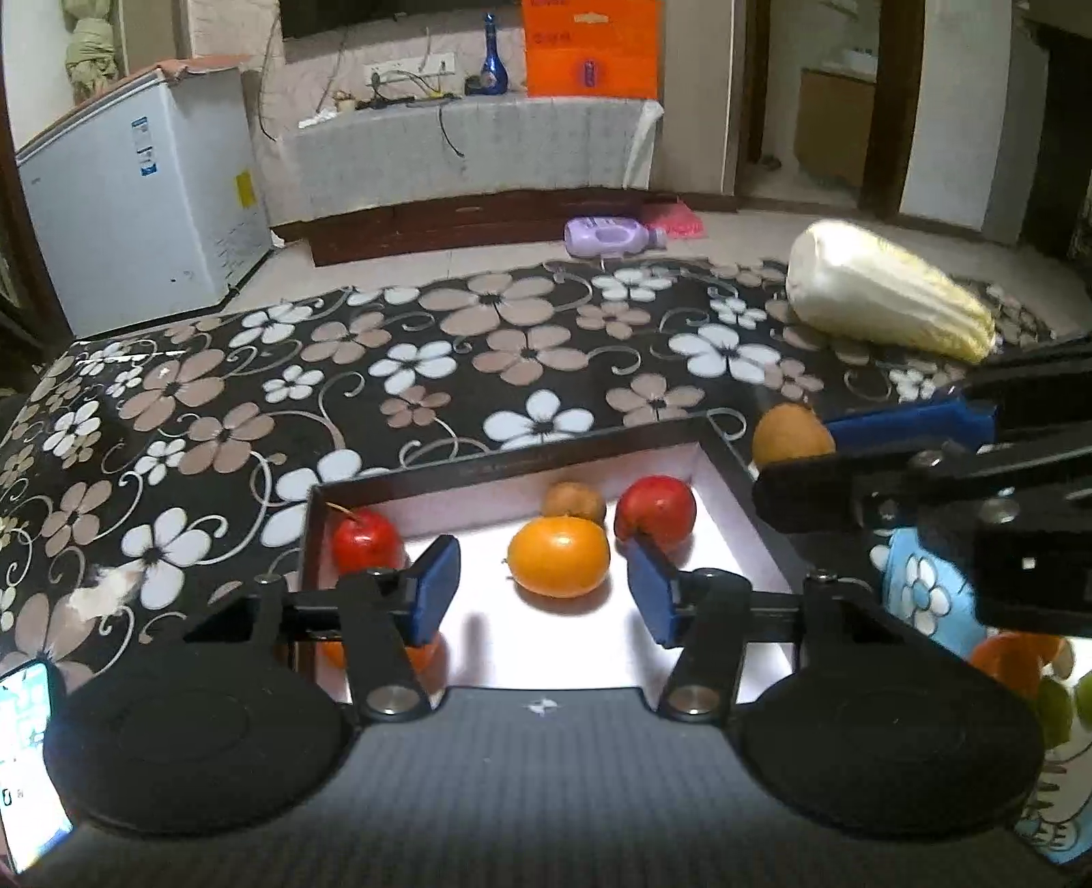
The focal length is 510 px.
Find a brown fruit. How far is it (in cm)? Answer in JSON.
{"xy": [574, 503], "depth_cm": 20.6}
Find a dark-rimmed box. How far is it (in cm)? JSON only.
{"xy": [512, 456], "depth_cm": 20.8}
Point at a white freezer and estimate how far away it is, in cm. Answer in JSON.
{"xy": [137, 192], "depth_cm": 109.3}
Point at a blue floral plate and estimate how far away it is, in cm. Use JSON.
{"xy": [922, 595], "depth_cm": 17.3}
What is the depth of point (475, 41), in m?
1.467
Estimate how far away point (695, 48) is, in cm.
150.2
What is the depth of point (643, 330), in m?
0.353
